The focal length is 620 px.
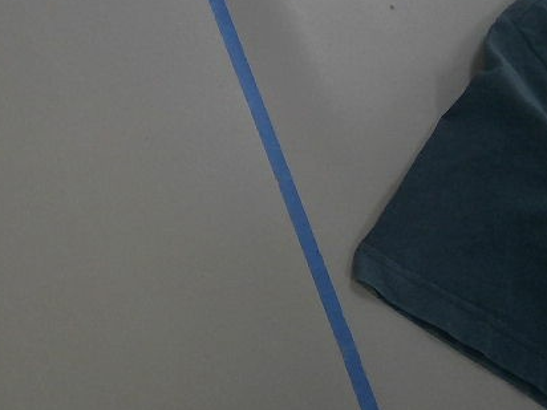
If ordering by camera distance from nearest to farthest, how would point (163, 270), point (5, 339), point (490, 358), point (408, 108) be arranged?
point (5, 339) < point (163, 270) < point (490, 358) < point (408, 108)

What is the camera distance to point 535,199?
416mm

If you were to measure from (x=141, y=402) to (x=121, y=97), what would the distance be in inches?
6.96

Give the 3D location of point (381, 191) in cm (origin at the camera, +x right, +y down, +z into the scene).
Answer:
(6.7, -0.8, 39.6)

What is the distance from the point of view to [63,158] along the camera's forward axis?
0.348 m

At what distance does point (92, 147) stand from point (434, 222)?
0.214 m

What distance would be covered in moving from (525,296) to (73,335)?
0.271 m

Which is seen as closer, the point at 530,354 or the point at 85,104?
the point at 85,104

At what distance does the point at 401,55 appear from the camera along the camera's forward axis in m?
0.428

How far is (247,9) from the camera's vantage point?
407 mm

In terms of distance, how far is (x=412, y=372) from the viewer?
1.205 feet

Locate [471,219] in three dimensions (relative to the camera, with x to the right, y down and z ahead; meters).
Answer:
(0.124, 0.009, 0.403)

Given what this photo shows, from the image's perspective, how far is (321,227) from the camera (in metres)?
0.378

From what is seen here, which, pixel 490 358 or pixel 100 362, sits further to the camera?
pixel 490 358

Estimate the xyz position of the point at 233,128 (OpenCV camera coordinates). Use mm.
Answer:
(-25, -48, 381)

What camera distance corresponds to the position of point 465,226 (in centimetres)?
40.0

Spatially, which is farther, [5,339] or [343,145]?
[343,145]

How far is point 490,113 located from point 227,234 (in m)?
0.196

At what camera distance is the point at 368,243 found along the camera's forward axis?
37.9 cm

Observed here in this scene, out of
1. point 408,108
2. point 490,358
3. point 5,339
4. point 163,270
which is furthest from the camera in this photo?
point 408,108

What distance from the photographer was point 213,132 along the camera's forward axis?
0.377 metres

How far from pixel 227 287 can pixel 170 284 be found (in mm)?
33

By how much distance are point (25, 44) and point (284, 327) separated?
228mm
